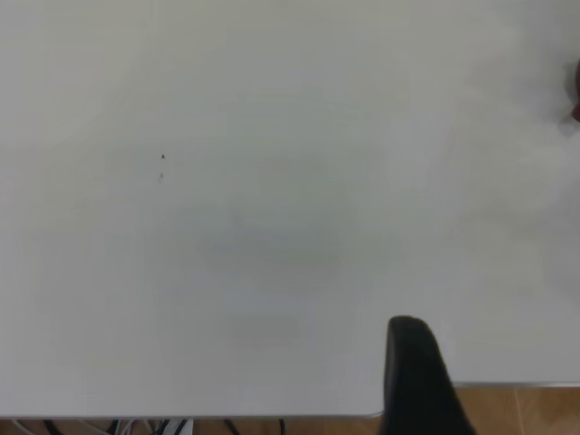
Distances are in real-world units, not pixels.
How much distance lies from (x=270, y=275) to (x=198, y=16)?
0.31m

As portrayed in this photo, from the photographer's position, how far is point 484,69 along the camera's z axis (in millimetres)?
597

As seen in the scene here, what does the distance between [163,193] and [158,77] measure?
0.445ft

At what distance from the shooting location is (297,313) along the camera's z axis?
1.614ft

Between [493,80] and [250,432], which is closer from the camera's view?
[493,80]

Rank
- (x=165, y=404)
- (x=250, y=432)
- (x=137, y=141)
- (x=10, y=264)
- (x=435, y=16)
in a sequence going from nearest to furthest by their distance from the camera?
(x=165, y=404) → (x=10, y=264) → (x=137, y=141) → (x=435, y=16) → (x=250, y=432)

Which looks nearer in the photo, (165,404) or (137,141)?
(165,404)

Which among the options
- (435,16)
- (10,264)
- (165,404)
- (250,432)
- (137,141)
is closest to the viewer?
(165,404)

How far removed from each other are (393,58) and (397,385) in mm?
554

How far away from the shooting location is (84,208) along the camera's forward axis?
54.0 centimetres

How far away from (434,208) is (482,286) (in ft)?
0.27

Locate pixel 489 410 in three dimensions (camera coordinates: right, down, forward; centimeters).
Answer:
(51.9, 50.5, 152.5)

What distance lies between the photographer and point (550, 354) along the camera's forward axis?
472mm

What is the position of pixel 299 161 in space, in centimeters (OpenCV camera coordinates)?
(0.9, -5.4, 55.7)

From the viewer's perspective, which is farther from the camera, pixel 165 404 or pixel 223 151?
pixel 223 151

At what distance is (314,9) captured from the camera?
638mm

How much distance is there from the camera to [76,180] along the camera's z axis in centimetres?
55.4

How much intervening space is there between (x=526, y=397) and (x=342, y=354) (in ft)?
4.14

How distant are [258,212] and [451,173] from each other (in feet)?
0.60

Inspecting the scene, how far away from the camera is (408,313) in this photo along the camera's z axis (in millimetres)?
490

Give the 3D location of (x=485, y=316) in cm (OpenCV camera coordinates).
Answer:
(16.3, 8.3, 48.7)

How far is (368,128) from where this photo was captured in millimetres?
570

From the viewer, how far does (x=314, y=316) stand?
49.1cm
